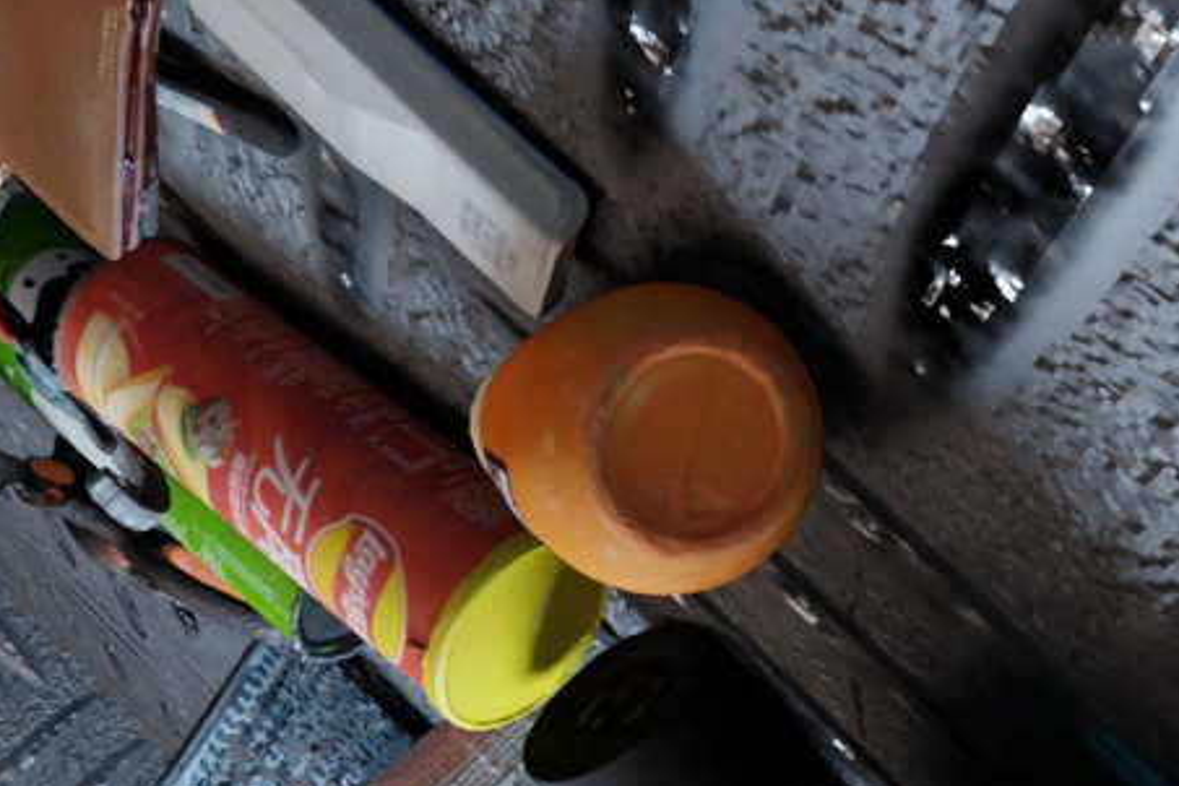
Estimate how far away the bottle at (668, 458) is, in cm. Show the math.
Opposite edges: (470, 432), (824, 432)
Real size across the line of sight ≈ 8.2 cm
Apparent size = 824 - 470 = 354 px
Focal length ≈ 2390 px
Depth = focal length · real size / apparent size = 2390 · 8.2 / 354 = 55.4 cm
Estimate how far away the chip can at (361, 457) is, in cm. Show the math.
Opposite edges: (89, 268), (563, 683)
Real size across the line of sight ≈ 20.9 cm
Apparent size = √((563 - 89)² + (683 - 268)²) = 630 px
Depth = focal length · real size / apparent size = 2390 · 20.9 / 630 = 79.3 cm
